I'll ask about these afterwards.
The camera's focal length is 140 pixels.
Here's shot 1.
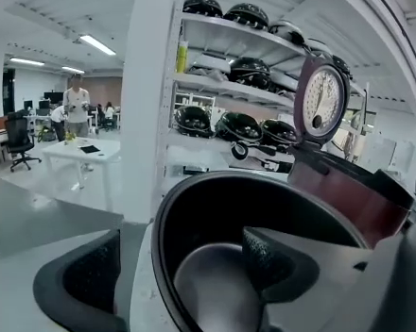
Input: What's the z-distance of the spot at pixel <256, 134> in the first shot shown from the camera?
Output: 44.8 in
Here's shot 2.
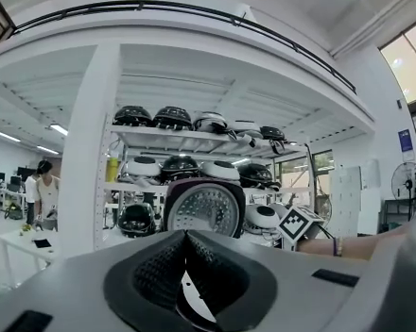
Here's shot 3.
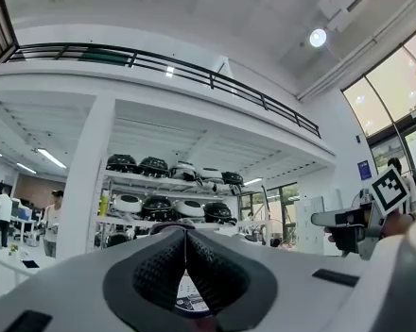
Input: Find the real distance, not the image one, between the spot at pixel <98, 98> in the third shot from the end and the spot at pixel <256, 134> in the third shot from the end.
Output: 274.6 in
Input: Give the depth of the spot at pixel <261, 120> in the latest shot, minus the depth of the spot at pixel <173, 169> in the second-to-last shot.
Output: 48.7 in
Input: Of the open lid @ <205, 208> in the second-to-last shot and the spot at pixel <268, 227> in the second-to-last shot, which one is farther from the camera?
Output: The spot at pixel <268, 227> in the second-to-last shot
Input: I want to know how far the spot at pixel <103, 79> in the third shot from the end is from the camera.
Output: 182.3 in
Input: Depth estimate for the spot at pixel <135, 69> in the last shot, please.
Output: 52.6 in
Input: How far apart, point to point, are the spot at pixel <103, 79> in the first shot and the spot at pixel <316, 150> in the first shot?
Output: 292.1 in
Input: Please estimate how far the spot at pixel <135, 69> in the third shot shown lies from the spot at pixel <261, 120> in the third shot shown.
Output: 77.8 in
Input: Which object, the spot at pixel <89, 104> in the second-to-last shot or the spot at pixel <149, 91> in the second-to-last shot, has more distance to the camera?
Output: The spot at pixel <149, 91> in the second-to-last shot
